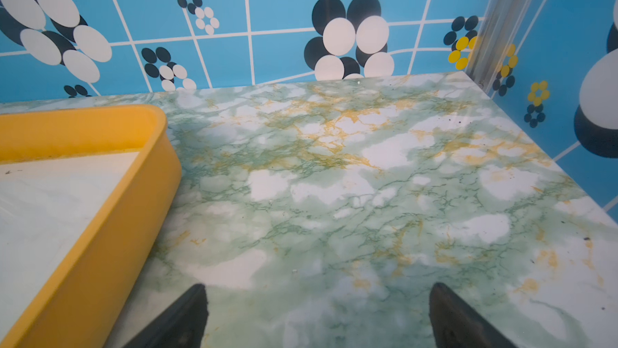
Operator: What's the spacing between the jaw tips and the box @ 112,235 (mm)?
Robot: 134 mm
